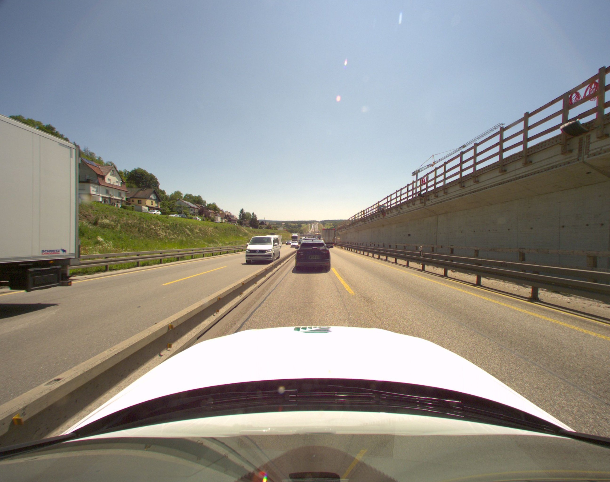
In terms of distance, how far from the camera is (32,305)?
18.3 feet

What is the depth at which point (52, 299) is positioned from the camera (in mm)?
6014

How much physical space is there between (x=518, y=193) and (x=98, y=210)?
51.6 ft

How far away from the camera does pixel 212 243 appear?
138 feet

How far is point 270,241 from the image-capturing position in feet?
58.9

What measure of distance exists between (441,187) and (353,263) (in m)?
7.55

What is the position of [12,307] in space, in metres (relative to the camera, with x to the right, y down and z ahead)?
(-6.92, 1.56, 5.31)

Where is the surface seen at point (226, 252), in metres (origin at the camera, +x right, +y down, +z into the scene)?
(-9.92, 1.51, 27.48)

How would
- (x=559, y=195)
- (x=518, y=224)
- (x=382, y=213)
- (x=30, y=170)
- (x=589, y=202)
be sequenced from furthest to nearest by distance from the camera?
(x=382, y=213) → (x=518, y=224) → (x=559, y=195) → (x=589, y=202) → (x=30, y=170)

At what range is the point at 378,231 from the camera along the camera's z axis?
3313 centimetres

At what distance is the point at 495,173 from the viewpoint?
10526 mm

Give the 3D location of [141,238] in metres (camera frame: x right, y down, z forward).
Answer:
(-20.13, -0.14, 27.45)

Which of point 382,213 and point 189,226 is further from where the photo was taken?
point 189,226

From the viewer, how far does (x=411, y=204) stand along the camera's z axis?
19509 mm

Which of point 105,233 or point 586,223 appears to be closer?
point 105,233

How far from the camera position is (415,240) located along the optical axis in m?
20.9

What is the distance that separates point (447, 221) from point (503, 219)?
4715 millimetres

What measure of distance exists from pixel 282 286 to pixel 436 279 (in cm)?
611

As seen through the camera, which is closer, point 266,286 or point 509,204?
point 266,286

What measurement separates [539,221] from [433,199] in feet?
22.5

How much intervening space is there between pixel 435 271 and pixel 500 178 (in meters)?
4.93

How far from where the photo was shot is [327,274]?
10.4 meters

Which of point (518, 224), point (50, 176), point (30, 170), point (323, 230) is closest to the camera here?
point (30, 170)
